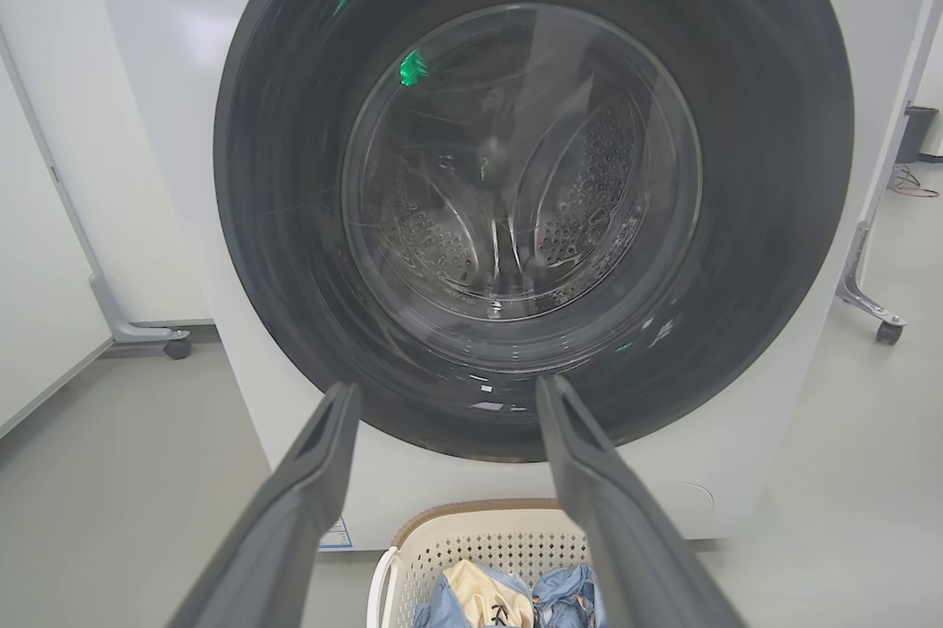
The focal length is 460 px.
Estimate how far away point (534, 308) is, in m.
0.433
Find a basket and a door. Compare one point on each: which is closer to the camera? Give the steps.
Basket: at (484, 532), depth ≈ 48.7 cm
Door: at (774, 169), depth ≈ 31.4 cm
Compare the depths: 31.4 < 48.7
Closer to the camera: door
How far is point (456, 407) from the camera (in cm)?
41.1
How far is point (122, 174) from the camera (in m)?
0.850
